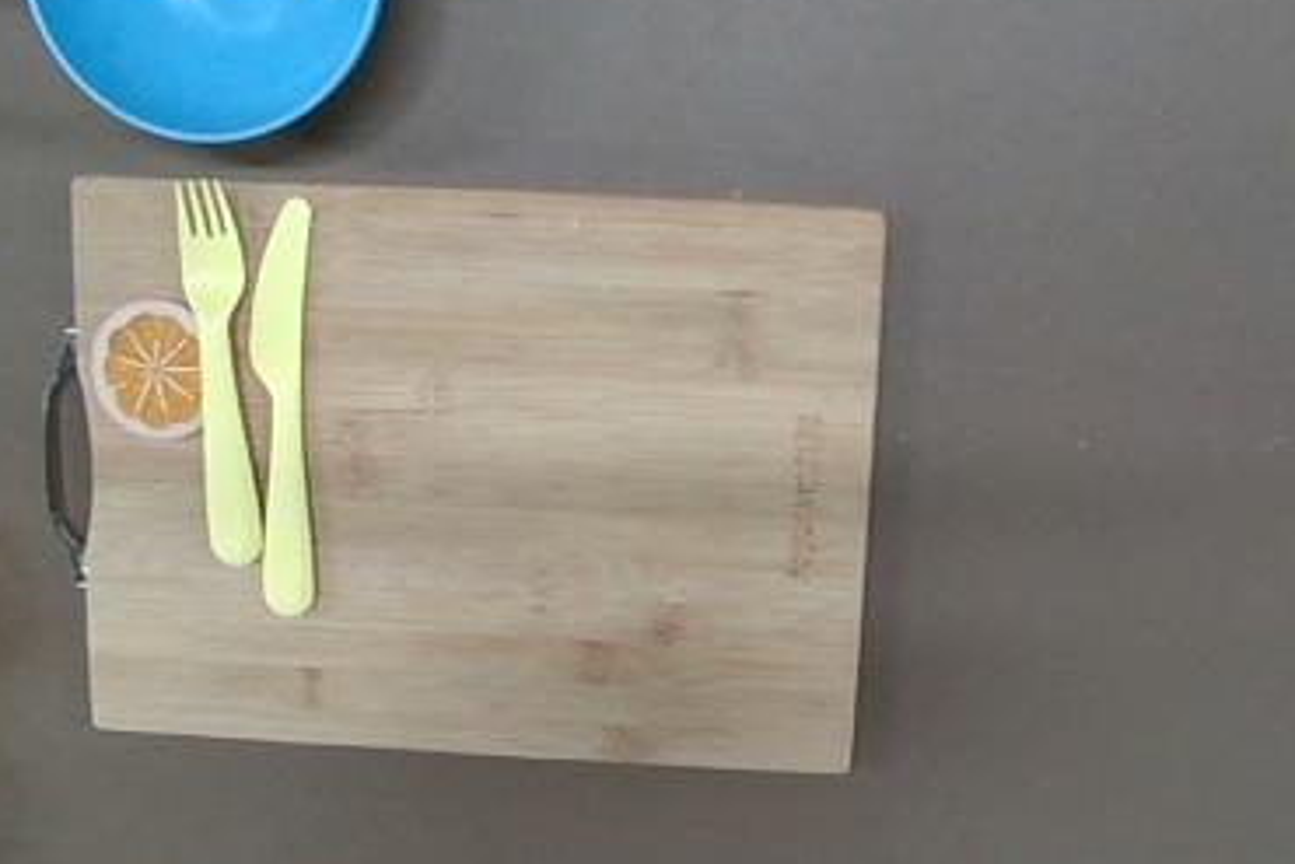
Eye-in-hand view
Width across the orange at (x=145, y=362), please.
A) 125 millimeters B) 89 millimeters C) 63 millimeters D) 45 millimeters
D
